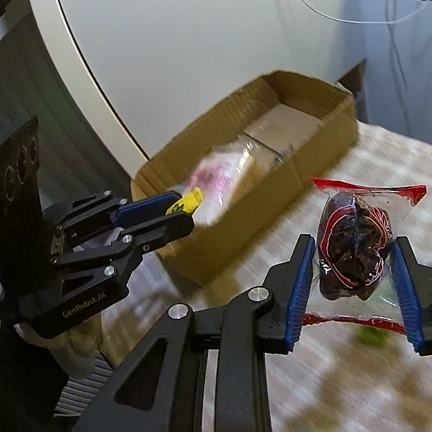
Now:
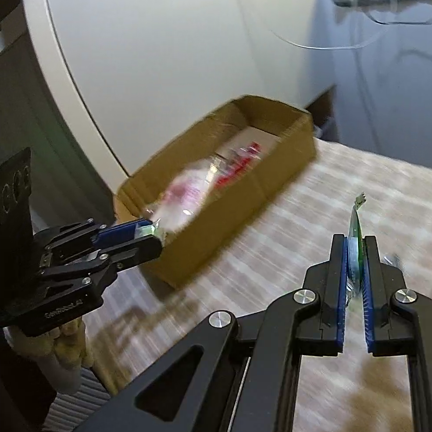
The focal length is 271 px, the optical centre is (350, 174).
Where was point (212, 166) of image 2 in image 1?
[245, 150]
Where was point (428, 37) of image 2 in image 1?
out of view
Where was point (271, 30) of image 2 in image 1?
[302, 1]
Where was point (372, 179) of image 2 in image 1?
[419, 170]
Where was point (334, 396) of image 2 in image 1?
[376, 405]
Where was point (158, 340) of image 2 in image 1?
hidden
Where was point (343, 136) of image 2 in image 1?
[371, 112]
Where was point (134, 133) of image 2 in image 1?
[154, 111]
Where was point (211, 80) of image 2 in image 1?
[237, 53]
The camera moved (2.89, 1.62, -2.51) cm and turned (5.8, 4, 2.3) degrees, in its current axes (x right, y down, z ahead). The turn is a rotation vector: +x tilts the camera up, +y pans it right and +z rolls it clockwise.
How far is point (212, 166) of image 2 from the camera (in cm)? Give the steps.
Same point in image 1: (245, 150)
Lens distortion: too large to triangulate
Depth ≈ 29.5 cm
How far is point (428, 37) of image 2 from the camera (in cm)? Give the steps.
Same point in image 1: out of view, so can't triangulate
Depth ≈ 57.8 cm
